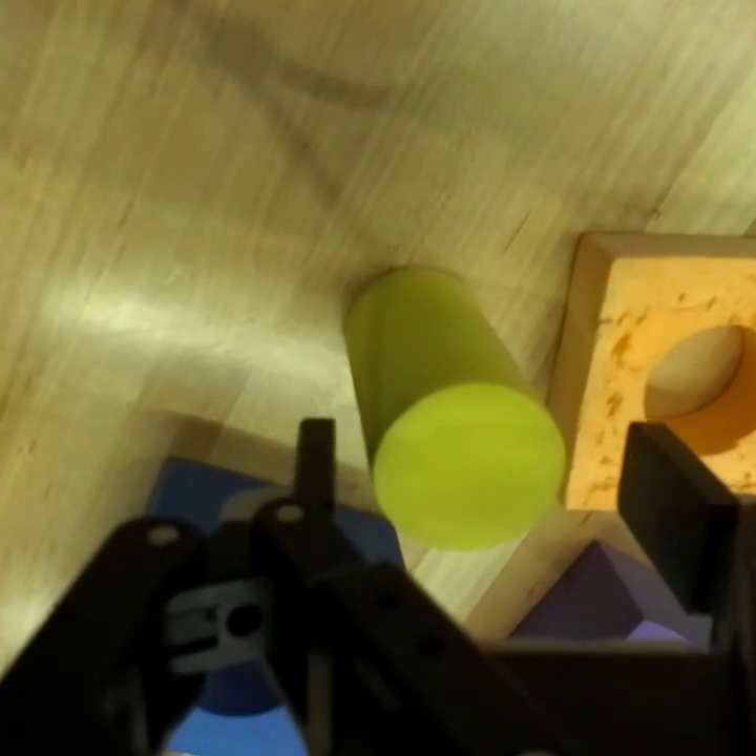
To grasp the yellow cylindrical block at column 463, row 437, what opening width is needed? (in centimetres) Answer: 3.5
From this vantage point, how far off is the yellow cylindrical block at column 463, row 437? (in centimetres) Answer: 14.5
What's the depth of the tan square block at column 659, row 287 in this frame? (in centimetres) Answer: 19.2
